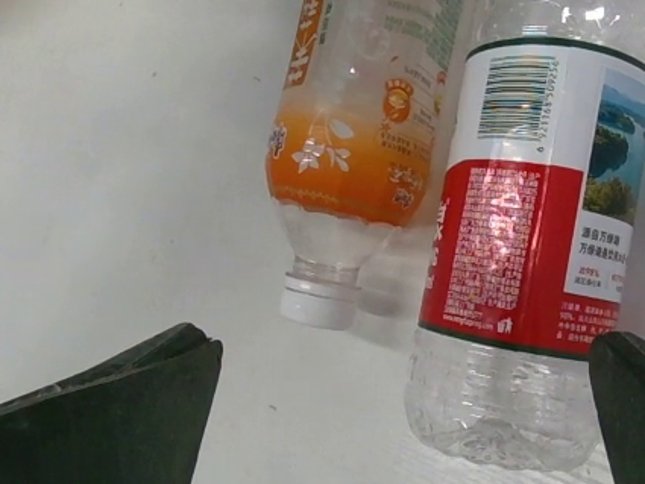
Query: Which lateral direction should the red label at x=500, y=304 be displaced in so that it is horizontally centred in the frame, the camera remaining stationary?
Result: left
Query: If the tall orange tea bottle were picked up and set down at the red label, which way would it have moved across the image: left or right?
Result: right
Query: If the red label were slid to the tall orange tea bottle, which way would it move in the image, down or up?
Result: up
